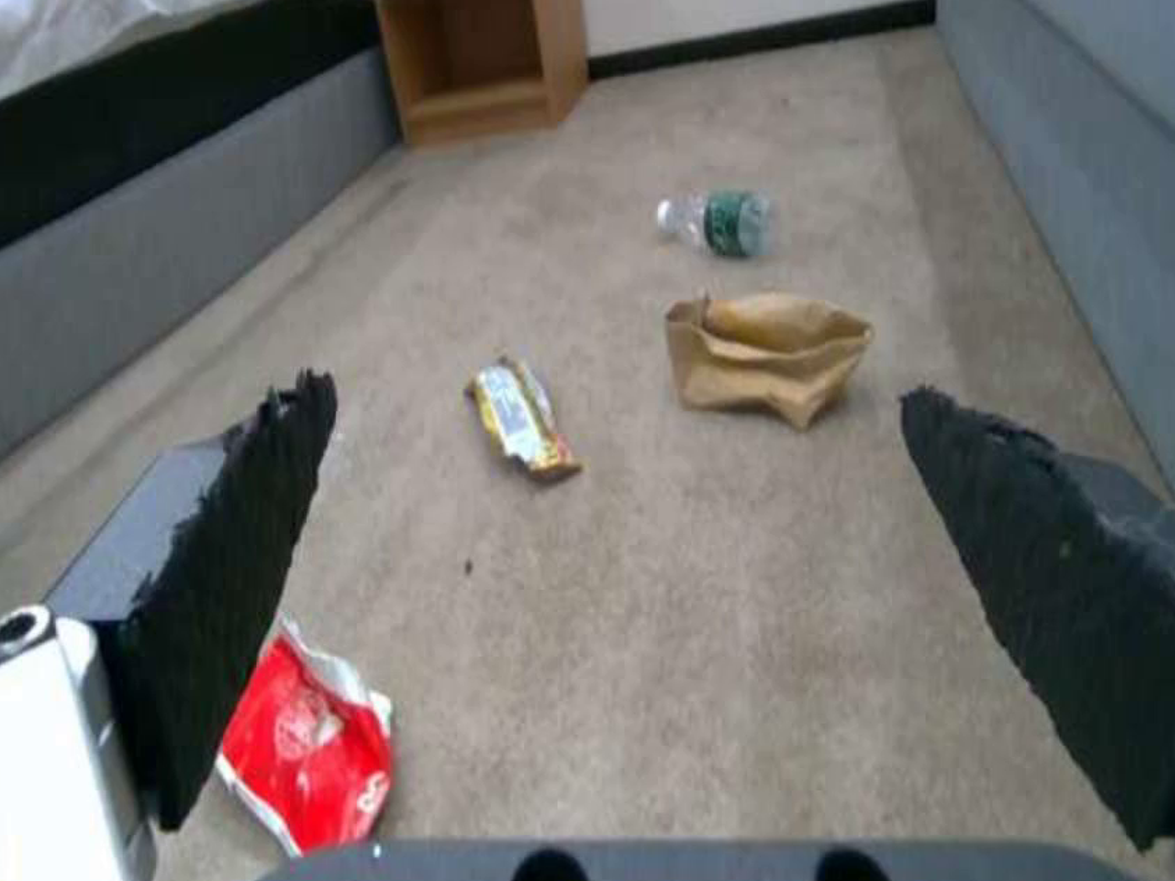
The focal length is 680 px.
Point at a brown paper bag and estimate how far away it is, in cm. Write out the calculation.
Position in the image: (782, 353)
Opposite edges: (666, 336), (851, 373)
Apparent span = sqrt((851 - 666)^2 + (373 - 336)^2) = 189 px
Actual span: about 16.8 cm
Depth = focal length * actual span / apparent span = 680 * 16.8 / 189 = 60.4 cm
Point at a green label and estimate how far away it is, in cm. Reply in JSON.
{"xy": [726, 202], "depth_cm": 87.9}
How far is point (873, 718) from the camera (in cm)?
41.9
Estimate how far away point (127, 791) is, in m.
0.068
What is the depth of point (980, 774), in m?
0.383
